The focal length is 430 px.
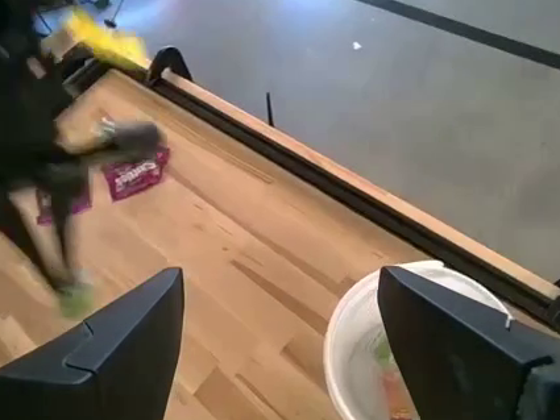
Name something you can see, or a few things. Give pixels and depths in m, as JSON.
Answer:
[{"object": "white bucket", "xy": [352, 356], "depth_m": 0.394}]

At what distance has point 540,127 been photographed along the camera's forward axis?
1.554 m

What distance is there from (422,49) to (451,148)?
0.514 m

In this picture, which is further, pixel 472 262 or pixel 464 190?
pixel 464 190

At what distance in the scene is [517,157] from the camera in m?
1.510

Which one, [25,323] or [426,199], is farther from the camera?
[426,199]

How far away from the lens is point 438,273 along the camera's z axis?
358 mm

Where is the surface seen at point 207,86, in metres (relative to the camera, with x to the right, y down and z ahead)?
(-0.328, -0.557, 1.899)

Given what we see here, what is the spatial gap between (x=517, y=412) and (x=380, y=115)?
1705 mm

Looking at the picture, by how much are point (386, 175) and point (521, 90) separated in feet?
2.024

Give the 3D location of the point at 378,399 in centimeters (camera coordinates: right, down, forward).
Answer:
(9.3, 18.1, 41.3)

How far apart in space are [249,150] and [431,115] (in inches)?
49.59

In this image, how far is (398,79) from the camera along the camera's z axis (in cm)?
175.4

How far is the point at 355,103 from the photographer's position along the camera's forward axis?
1728 mm

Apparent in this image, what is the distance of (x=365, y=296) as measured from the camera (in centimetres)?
37.1

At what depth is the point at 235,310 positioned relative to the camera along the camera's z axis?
0.477 m

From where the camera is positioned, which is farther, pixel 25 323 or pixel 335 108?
pixel 335 108

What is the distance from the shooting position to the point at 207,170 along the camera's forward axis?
1.882 feet
